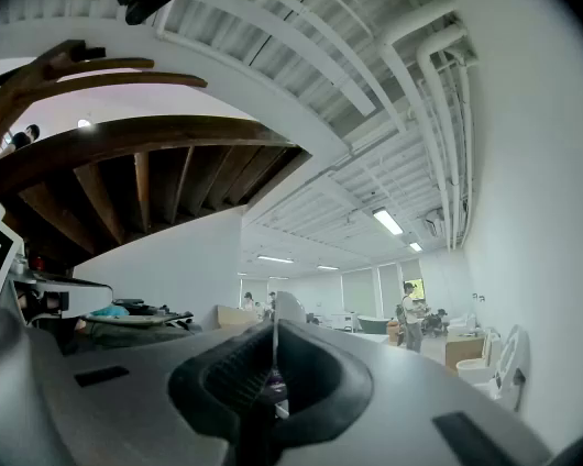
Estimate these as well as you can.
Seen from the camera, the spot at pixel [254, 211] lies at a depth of 2.2 metres.
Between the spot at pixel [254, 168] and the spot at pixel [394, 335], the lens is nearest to the spot at pixel [254, 168].
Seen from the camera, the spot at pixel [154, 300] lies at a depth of 1.2 metres.
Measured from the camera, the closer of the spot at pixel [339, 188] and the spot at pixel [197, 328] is the spot at pixel [197, 328].
